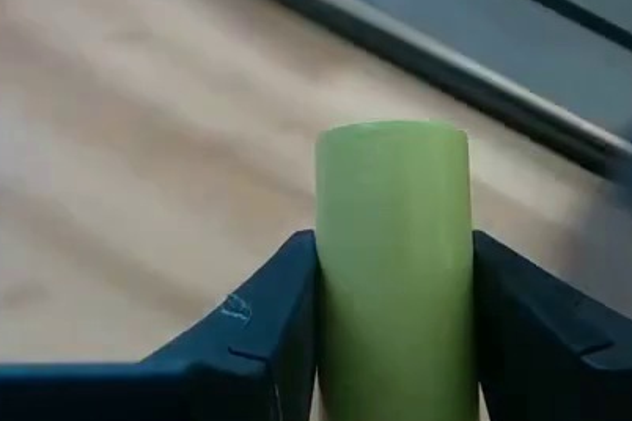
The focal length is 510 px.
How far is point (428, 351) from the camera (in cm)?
8.6
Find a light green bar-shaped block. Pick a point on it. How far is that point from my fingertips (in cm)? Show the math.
Where the fingertips would meet: at (399, 259), depth ≈ 10.9 cm
Light green bar-shaped block: at (392, 253), depth ≈ 8.7 cm
Forward = object depth - fingertip depth = 8.7 - 10.9 = -2.2 cm
Right of the fingertips ≈ -0.3 cm
Down from the fingertips ≈ -0.5 cm
Total distance = sqrt(forward^2 + right^2 + down^2) = sqrt((-2.2)^2 + (-0.3)^2 + (-0.5)^2) = 2.3 cm
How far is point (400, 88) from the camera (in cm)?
40.4
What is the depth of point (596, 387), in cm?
5.8
